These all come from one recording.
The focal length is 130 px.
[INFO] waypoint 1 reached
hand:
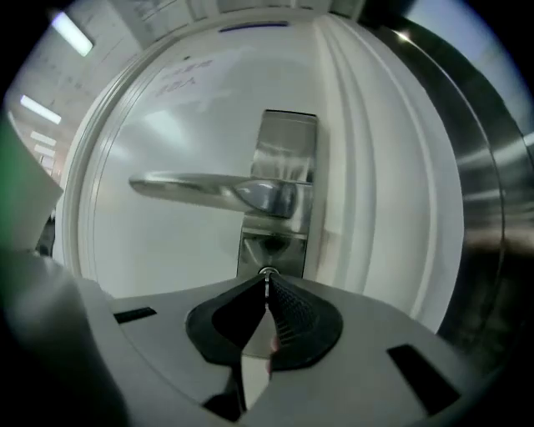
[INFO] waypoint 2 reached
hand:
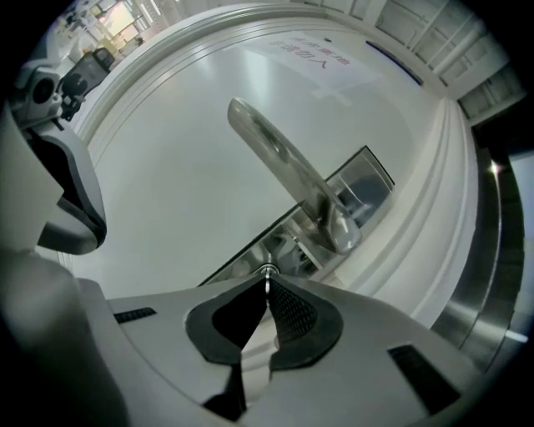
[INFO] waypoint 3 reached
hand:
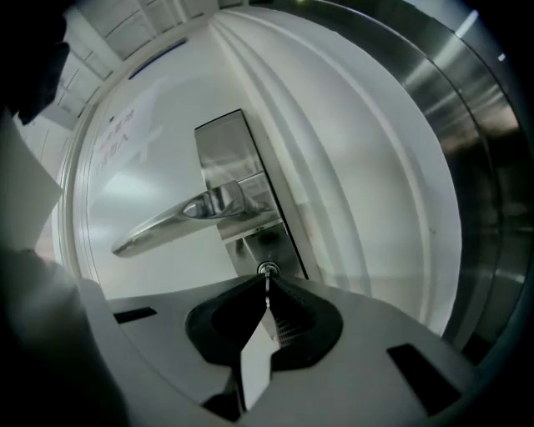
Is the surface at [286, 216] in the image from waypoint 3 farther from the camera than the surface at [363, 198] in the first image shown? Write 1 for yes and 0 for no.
1
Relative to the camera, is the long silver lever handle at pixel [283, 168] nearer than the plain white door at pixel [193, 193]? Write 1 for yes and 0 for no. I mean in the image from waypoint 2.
1
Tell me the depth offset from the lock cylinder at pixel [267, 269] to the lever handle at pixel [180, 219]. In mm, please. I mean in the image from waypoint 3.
-51
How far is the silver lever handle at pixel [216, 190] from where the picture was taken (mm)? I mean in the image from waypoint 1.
67
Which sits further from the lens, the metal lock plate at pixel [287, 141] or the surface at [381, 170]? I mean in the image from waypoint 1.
metal lock plate at pixel [287, 141]
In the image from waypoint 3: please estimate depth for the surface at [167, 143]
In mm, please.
144
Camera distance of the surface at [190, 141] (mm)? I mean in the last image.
141
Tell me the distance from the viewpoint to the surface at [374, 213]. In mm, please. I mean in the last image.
87
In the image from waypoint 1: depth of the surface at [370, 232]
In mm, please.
89
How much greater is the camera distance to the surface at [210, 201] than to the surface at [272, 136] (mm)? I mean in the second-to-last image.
69
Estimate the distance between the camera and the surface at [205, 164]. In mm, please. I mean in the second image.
142
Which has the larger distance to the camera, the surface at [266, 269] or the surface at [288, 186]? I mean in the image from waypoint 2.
surface at [266, 269]
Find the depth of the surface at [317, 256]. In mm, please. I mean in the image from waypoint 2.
118
